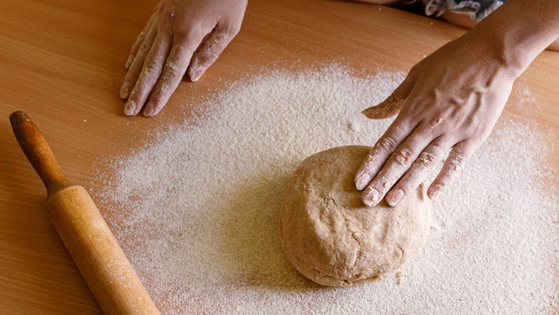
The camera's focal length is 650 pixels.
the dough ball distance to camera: 25.3 inches.
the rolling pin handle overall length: 3.6 inches.
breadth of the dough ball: 5.6 inches.
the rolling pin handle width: 1.0 inches.
